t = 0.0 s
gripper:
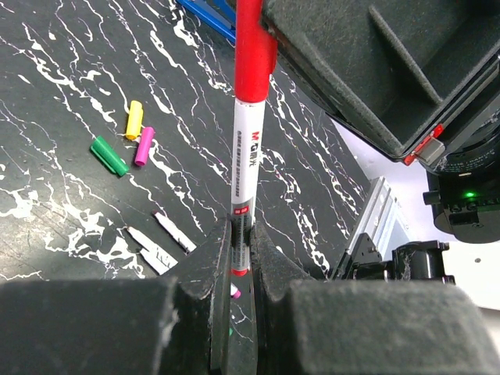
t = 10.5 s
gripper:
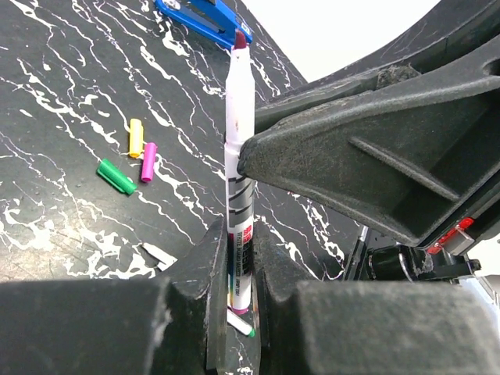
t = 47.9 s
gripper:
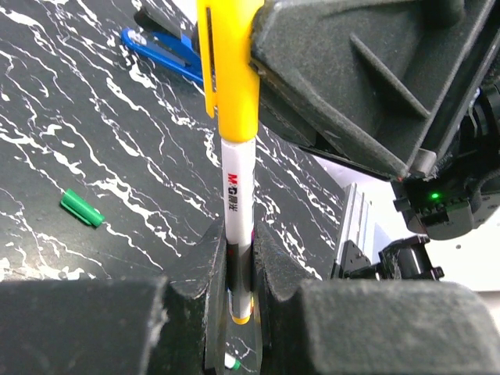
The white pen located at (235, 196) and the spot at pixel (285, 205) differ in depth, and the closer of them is the white pen located at (235, 196).
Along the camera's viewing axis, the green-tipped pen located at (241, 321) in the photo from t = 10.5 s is 0.32 m out.
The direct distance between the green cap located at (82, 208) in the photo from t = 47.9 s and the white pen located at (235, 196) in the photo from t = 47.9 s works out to 0.23 m.
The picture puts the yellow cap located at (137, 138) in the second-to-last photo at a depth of 0.32 m.
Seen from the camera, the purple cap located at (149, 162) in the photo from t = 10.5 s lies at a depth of 0.32 m.
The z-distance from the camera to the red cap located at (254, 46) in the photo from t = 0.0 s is 0.08 m.
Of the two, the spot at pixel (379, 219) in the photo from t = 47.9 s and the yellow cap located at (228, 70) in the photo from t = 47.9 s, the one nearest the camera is the yellow cap located at (228, 70) in the photo from t = 47.9 s.
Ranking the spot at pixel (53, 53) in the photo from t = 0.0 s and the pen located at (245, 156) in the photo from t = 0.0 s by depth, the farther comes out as the spot at pixel (53, 53) in the photo from t = 0.0 s.
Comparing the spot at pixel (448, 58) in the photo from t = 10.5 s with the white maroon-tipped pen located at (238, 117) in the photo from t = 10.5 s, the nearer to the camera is the white maroon-tipped pen located at (238, 117) in the photo from t = 10.5 s.
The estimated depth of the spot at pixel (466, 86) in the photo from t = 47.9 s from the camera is 0.12 m.
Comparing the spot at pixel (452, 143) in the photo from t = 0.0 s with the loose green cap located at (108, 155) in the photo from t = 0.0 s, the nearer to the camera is the spot at pixel (452, 143) in the photo from t = 0.0 s.
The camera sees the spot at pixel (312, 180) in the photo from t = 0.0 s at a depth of 0.51 m.
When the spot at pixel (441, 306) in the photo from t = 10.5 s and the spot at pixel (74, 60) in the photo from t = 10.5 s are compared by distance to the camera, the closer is the spot at pixel (441, 306) in the photo from t = 10.5 s.
